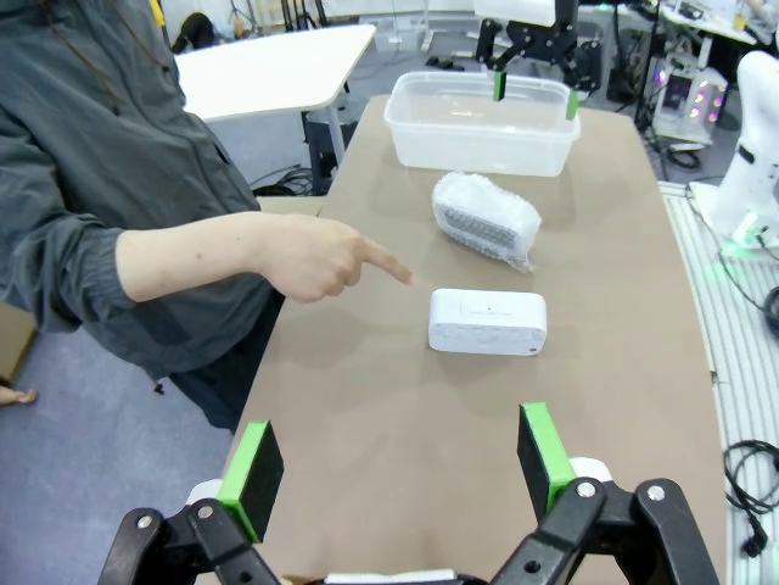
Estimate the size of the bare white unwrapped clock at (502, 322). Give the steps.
True size ≈ 13.1 cm
Edges: (428, 319), (545, 325)
Size in the image = sqrt((545 - 428)^2 + (325 - 319)^2) = 117 px
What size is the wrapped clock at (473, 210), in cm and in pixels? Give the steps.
True size ≈ 15.5 cm
Edges: (433, 191), (534, 240)
Size in the image = sqrt((534 - 433)^2 + (240 - 191)^2) = 112 px
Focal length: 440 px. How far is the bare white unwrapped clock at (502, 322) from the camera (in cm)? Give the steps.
Distance = focal length * true size / size in the image = 440 * 13.1 / 117 = 49.3 cm
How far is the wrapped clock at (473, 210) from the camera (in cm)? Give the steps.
Distance = focal length * true size / size in the image = 440 * 15.5 / 112 = 60.9 cm
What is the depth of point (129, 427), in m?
1.480
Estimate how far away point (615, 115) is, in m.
0.849
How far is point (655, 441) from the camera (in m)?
0.440
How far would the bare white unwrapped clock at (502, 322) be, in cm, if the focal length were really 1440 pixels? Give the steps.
Distance = focal length * true size / size in the image = 1440 * 13.1 / 117 = 161.2 cm
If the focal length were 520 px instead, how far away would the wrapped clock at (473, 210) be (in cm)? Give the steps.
Distance = focal length * true size / size in the image = 520 * 15.5 / 112 = 72.0 cm
